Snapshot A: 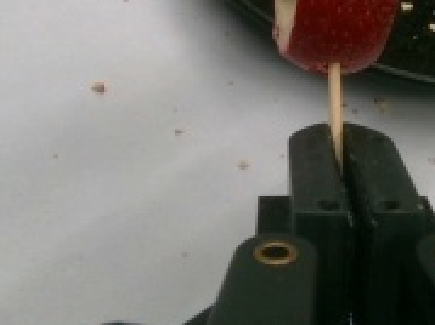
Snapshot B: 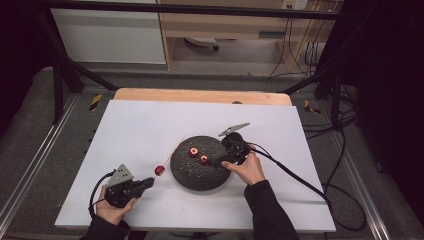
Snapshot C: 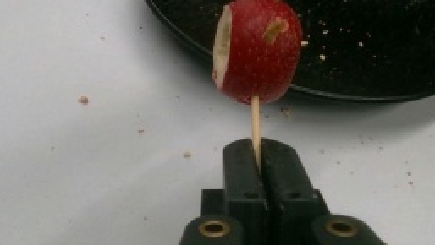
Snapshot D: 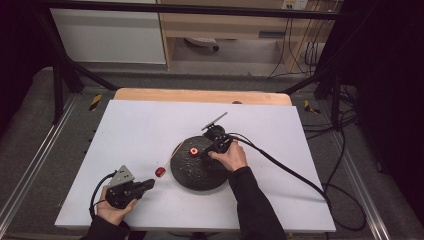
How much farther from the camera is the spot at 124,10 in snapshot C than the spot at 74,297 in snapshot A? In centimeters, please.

8.3 centimeters

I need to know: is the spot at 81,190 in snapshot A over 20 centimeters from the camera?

no

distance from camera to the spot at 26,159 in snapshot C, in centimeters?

14.8 centimeters

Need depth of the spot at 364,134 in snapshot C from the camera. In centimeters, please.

18.3 centimeters

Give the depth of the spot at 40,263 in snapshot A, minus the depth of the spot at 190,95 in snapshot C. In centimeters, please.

-3.8 centimeters

